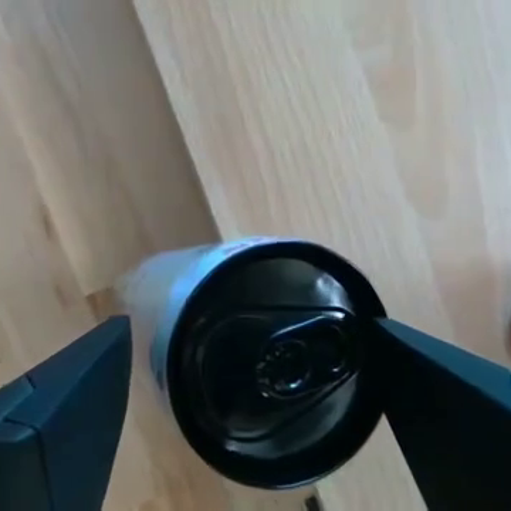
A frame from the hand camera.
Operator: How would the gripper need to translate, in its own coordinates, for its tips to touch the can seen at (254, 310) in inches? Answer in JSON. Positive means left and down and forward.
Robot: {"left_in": 0.1, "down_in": -0.4, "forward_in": -0.3}
